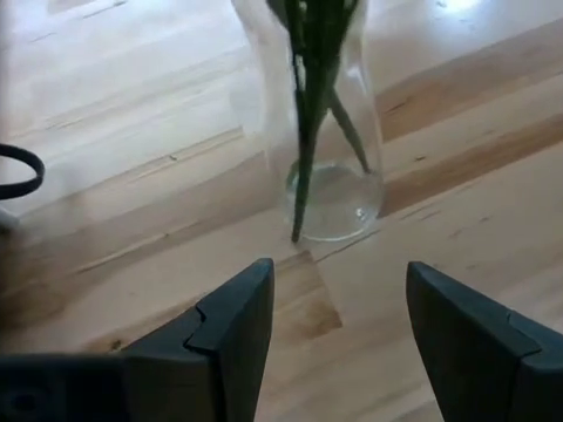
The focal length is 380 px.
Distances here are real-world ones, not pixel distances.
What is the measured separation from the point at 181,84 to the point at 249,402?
0.823 feet

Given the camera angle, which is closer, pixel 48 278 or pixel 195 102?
pixel 48 278

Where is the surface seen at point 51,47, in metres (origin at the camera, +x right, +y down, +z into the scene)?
(-0.194, -0.138, 0.334)

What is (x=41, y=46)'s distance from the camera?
13.28 inches

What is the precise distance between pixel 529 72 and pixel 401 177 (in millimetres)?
117

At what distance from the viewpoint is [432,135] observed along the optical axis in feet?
0.73

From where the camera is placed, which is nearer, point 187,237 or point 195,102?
point 187,237

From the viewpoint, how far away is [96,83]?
0.30m

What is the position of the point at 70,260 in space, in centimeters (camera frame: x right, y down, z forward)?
(-12.0, 2.9, 22.5)

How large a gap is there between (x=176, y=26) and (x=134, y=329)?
0.804 ft

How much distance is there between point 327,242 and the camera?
0.20m

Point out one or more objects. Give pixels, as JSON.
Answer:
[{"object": "glass vase", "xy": [323, 129]}]

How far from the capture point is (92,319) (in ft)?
0.67

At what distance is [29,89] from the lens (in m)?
0.31

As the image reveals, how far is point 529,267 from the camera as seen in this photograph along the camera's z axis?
0.17 m

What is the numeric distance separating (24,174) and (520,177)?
309mm

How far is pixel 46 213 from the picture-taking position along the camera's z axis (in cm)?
24.5

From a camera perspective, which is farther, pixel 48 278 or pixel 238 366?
pixel 48 278
